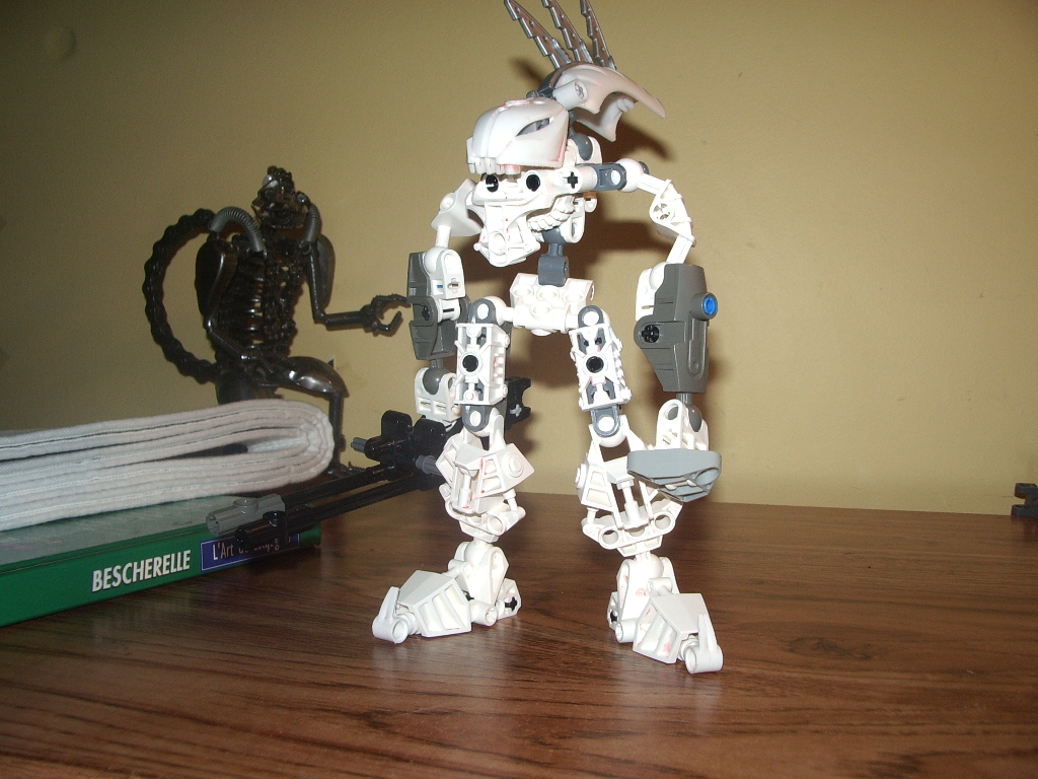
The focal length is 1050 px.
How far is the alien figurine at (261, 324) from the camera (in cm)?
59.5
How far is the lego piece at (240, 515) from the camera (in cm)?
31.9
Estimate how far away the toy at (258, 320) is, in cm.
59.5
